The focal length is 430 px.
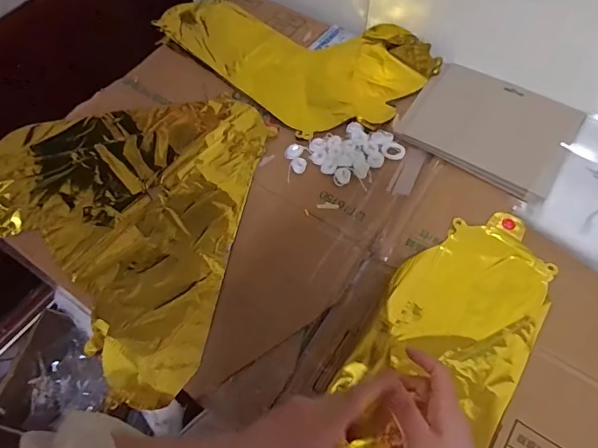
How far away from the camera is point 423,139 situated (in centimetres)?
59.1

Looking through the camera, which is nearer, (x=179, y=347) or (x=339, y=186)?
(x=179, y=347)

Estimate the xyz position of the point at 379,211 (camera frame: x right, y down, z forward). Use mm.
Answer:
(99, -15, 548)

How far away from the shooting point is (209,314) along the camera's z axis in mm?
485

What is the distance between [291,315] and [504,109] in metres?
0.410

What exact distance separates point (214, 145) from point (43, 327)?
26.88 inches

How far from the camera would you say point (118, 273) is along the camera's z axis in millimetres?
510

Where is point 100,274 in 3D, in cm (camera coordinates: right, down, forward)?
(-24.1, 6.2, 51.2)

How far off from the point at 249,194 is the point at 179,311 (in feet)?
0.556

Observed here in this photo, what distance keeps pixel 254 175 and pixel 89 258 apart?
23.2cm

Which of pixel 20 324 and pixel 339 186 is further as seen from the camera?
pixel 20 324

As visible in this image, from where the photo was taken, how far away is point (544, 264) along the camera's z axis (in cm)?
50.9

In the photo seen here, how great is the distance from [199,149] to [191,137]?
2.3 centimetres

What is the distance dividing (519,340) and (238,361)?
29.8 centimetres

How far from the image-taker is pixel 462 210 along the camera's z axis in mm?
545

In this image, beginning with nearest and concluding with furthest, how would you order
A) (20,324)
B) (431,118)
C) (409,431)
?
(409,431) < (431,118) < (20,324)

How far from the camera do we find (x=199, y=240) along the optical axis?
52.3cm

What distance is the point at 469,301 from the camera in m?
0.492

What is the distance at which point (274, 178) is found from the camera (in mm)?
566

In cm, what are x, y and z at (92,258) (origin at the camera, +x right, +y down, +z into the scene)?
(-25.7, 4.2, 52.4)

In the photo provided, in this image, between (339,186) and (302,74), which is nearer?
(339,186)

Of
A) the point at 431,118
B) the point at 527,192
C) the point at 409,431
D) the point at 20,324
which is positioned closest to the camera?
the point at 409,431

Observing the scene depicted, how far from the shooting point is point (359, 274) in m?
0.508
